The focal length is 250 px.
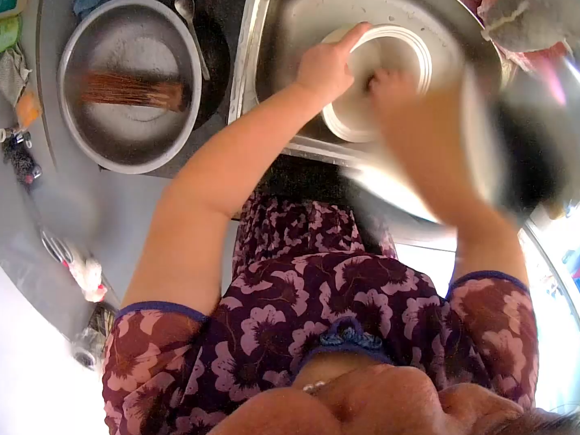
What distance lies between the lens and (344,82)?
29.8cm

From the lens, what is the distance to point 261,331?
0.613 ft

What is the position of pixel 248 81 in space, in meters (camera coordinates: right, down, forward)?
(-0.068, -0.217, 0.356)

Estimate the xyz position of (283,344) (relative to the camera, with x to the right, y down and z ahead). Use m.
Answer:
(-0.005, 0.104, 0.188)

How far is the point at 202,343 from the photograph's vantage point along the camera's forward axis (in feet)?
0.521

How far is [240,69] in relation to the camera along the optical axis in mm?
341

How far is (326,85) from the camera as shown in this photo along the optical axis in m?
0.288

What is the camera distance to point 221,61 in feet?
1.215

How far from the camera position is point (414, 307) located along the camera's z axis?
190mm

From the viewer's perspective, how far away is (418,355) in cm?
15.4

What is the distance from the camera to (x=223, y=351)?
0.161 meters
